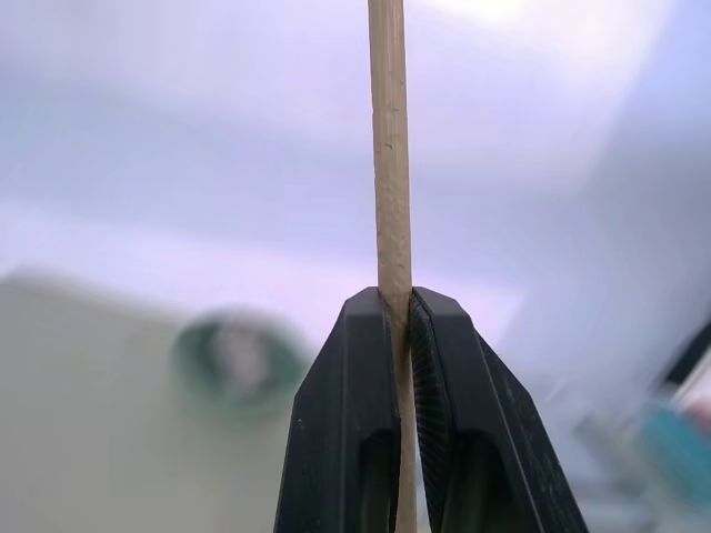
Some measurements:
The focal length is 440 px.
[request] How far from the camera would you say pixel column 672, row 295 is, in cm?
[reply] The camera is 79.6 centimeters from pixel column 672, row 295.
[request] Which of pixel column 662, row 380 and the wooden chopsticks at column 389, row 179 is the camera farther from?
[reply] I'd go with pixel column 662, row 380.
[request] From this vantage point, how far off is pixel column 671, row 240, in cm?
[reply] 75.9 centimeters, roughly.
